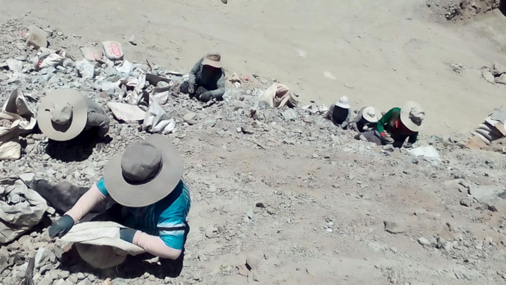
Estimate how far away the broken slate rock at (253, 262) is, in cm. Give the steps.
Edges: (252, 253), (252, 269)
Actual span ≈ 12.3 cm
Span in pixels = 269 − 253 = 16 px
Focal length ≈ 440 px
Depth = focal length × actual span / span in pixels = 440 × 12.3 / 16 = 338.2 cm
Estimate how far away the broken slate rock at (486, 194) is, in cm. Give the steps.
Edges: (468, 190), (504, 190)
Actual span ≈ 36.5 cm
Span in pixels = 504 − 468 = 36 px
Depth = focal length × actual span / span in pixels = 440 × 36.5 / 36 = 446.1 cm
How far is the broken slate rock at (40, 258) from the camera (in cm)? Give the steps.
Edges: (43, 247), (37, 267)
Actual span ≈ 15.2 cm
Span in pixels = √((43 − 37)² + (267 − 247)²) = 21 px
Depth = focal length × actual span / span in pixels = 440 × 15.2 / 21 = 318.5 cm
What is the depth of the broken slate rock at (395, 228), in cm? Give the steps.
Edges: (383, 224), (405, 228)
Actual span ≈ 19.7 cm
Span in pixels = √((405 − 383)² + (228 − 224)²) = 22 px
Depth = focal length × actual span / span in pixels = 440 × 19.7 / 22 = 394.0 cm
